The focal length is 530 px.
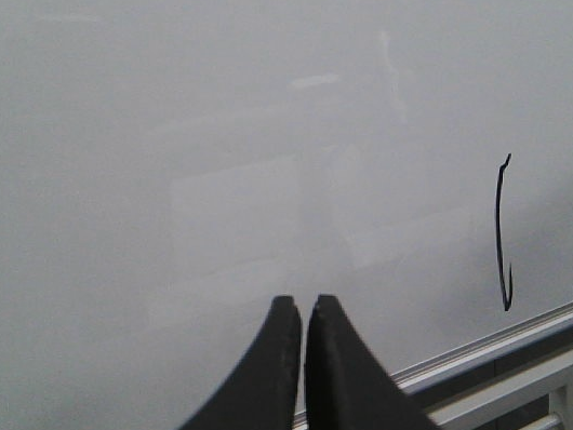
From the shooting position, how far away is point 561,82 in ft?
1.142

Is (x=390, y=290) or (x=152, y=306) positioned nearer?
(x=152, y=306)

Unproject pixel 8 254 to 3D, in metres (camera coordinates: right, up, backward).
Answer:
(-0.132, -0.018, -0.262)

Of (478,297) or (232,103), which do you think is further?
(478,297)

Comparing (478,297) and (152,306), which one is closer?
(152,306)

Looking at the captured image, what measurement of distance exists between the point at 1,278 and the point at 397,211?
0.218m

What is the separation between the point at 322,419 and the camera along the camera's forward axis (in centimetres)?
8.6

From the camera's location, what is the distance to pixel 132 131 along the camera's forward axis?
26.3 centimetres

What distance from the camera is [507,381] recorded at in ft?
1.366

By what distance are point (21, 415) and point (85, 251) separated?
9.4 centimetres

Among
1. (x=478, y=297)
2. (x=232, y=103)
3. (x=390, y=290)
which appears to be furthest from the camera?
(x=478, y=297)

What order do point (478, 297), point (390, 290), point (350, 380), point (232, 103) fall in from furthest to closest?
point (478, 297) → point (390, 290) → point (232, 103) → point (350, 380)

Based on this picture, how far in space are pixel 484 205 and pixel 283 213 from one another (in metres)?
0.144

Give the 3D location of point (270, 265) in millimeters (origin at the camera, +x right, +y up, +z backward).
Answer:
(-9, -29, -311)

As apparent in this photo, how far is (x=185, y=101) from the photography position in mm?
267

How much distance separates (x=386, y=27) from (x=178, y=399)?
0.243 meters

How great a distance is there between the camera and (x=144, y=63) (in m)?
0.255

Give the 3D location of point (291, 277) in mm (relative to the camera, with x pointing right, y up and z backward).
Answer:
(3, -37, -318)

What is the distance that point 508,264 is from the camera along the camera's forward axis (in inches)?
14.93

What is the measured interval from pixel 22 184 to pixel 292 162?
0.439 ft

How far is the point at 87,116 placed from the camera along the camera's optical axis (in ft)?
0.834

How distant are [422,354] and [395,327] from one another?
36 millimetres

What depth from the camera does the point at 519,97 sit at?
33.9 centimetres
